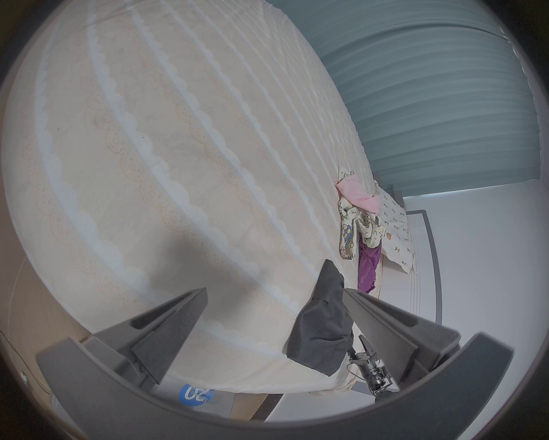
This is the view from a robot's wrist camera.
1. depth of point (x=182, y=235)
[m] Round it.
0.12 m
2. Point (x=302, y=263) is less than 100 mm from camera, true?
no
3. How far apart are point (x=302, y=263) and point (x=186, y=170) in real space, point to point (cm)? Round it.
21 cm
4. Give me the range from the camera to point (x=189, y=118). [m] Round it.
0.13 m
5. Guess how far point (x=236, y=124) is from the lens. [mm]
170 mm
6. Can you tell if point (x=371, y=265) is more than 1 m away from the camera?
no
